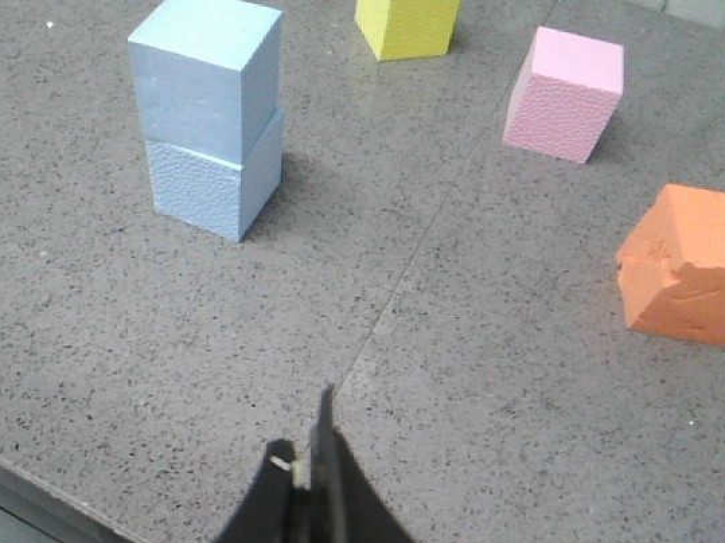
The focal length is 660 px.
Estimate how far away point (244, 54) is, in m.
0.32
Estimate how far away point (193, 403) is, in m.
0.34
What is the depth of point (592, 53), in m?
0.46
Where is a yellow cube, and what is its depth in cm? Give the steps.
Location: (400, 27)
Opposite edges: (361, 30), (452, 30)
Size in the image = 452 − 361 = 91 px
True size ≈ 7.4 cm
Distance = focal length × true size / size in the image = 660 × 7.4 / 91 = 53.7 cm
